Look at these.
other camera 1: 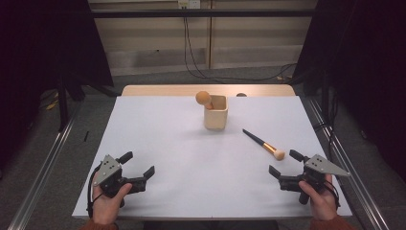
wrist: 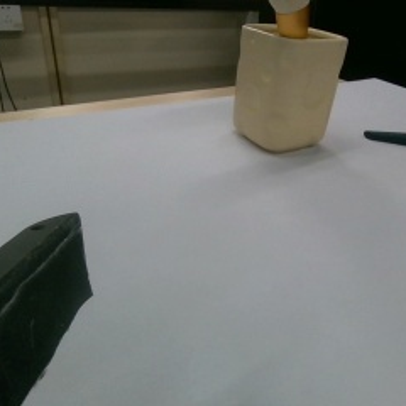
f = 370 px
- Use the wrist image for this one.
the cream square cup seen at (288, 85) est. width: 9.6 cm.
